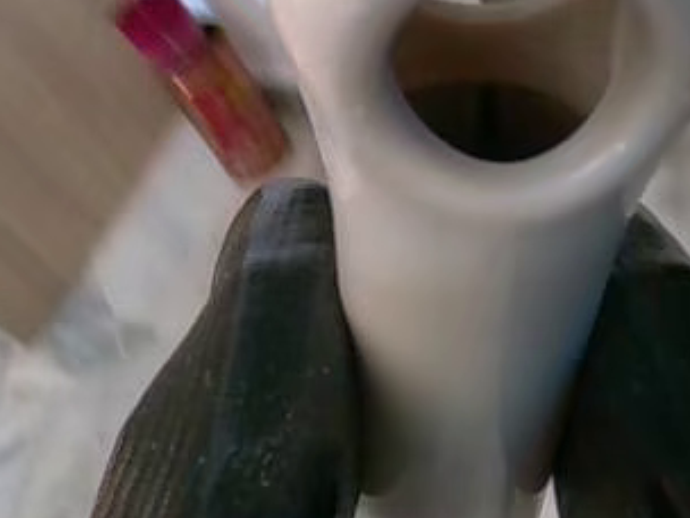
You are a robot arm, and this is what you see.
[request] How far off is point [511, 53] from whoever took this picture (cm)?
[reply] Close to 6.8 cm.
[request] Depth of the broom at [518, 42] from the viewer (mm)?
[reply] Roughly 67 mm from the viewpoint.
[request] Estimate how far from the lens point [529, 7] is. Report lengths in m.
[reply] About 0.066 m.
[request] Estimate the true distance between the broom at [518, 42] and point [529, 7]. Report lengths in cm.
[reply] Just about 0.3 cm.
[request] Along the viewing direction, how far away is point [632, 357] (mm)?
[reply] Its depth is about 69 mm.
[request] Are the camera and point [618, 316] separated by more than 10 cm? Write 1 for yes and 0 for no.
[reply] 0
